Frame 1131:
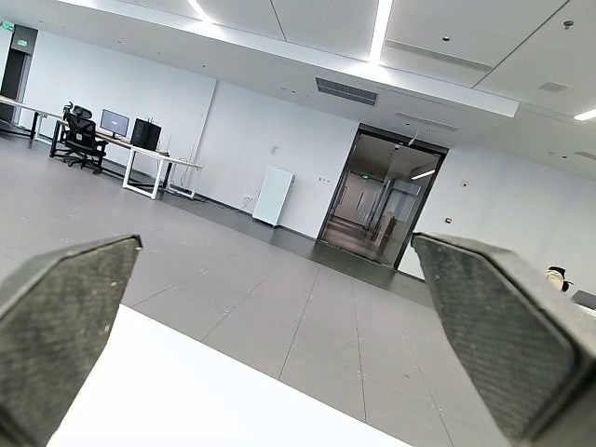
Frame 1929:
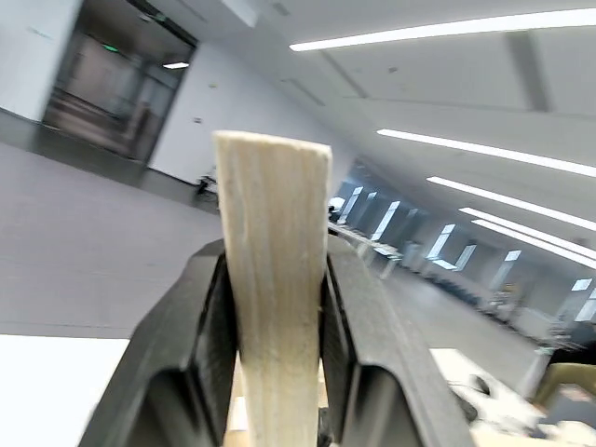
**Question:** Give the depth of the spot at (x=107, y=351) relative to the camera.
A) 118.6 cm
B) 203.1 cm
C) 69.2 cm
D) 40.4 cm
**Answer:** D

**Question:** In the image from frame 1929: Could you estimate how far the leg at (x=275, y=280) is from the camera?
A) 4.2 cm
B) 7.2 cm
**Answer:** B

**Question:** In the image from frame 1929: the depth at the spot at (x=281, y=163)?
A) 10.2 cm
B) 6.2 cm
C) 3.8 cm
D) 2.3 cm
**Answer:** B

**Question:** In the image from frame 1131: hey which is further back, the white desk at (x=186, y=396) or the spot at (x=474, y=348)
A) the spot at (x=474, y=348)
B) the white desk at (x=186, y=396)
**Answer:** B

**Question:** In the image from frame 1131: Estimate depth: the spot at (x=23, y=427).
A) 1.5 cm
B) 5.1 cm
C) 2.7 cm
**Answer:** B

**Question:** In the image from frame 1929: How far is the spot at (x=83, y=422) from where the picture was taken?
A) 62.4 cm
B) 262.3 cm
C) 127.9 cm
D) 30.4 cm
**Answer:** D

